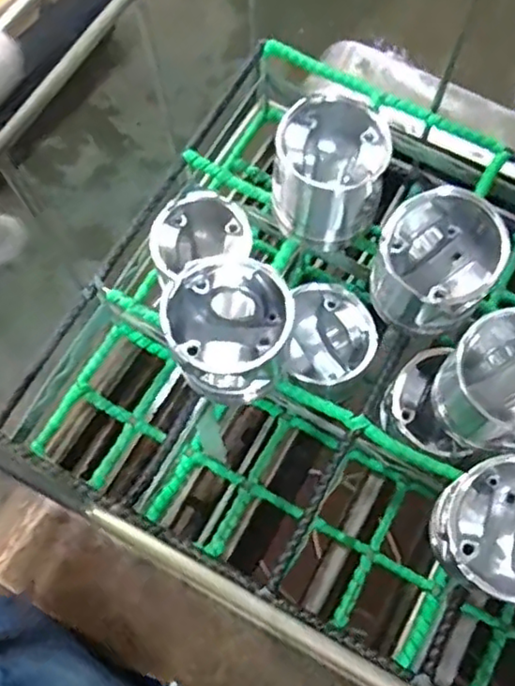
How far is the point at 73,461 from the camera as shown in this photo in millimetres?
630

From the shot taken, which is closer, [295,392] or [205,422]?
[295,392]

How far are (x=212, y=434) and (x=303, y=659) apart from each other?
0.716ft

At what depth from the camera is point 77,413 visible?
2.071 feet

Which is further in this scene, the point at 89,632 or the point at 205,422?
the point at 205,422

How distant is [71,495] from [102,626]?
25.7cm

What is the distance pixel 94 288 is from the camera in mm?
571

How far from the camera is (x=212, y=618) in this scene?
0.51m

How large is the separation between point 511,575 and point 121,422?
38.5 centimetres

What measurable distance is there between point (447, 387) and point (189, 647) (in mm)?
301

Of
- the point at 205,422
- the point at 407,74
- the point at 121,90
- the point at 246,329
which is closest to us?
the point at 246,329

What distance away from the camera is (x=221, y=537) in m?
0.58

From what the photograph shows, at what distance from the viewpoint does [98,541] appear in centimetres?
53.9

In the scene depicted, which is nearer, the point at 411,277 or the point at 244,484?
the point at 411,277

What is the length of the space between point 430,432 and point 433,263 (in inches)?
5.98

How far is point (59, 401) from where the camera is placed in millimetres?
621

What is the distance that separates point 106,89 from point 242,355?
53.56 inches

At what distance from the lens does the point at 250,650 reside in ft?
1.66

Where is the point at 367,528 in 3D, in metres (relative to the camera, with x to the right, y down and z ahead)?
(0.103, 0.175, 0.580)

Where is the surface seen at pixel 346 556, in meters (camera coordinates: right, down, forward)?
(0.083, 0.199, 0.572)

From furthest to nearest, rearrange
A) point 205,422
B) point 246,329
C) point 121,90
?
point 121,90, point 205,422, point 246,329

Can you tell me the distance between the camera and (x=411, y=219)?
0.49 meters

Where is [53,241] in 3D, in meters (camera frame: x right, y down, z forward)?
(-0.484, -0.237, 1.541)
